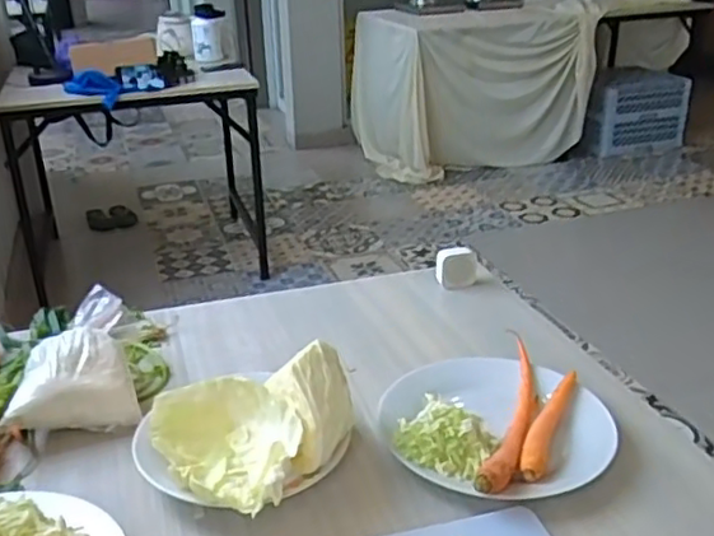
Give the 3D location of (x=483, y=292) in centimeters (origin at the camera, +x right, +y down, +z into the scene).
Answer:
(17.6, 3.4, 107.5)

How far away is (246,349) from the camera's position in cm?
92.6

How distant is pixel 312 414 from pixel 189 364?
290 mm

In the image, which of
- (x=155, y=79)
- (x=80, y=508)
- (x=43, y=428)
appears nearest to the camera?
(x=80, y=508)

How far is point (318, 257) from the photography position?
2.990 metres

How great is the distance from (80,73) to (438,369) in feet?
6.343

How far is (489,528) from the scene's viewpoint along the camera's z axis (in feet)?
2.110

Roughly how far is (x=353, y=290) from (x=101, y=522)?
0.540 m

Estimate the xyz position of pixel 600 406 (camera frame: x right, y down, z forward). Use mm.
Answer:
(245, 140, 774)

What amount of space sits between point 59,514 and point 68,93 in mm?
2062

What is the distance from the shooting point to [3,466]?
732 millimetres

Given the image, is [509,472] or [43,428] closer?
[509,472]

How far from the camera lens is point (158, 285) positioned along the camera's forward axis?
2776 millimetres

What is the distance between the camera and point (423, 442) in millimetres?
698

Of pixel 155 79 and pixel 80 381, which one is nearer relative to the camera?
pixel 80 381

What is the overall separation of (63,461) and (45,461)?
0.018 m

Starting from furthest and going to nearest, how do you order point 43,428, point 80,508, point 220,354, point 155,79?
point 155,79 > point 220,354 > point 43,428 > point 80,508

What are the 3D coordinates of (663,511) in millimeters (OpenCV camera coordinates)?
(266, 211, 667)

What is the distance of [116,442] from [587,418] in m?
0.472

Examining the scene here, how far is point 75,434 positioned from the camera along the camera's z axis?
773mm

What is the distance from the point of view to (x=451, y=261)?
1.074 metres

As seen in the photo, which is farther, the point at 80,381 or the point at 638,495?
the point at 80,381

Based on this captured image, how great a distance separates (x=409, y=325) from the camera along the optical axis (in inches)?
39.40
